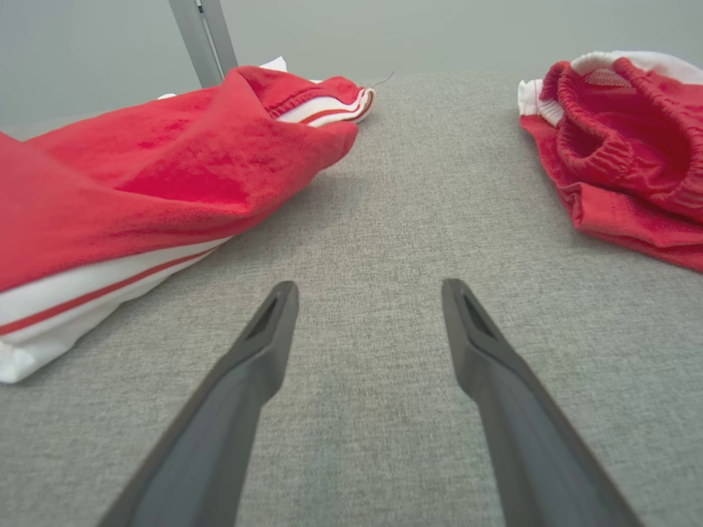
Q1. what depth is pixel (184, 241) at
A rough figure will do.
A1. I'd say 15 centimeters.

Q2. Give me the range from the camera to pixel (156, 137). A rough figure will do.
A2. The depth is 22 centimeters.

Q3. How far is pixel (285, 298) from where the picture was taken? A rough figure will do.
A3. Maybe 10 centimeters.

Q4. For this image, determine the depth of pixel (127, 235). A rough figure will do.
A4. 14 centimeters.

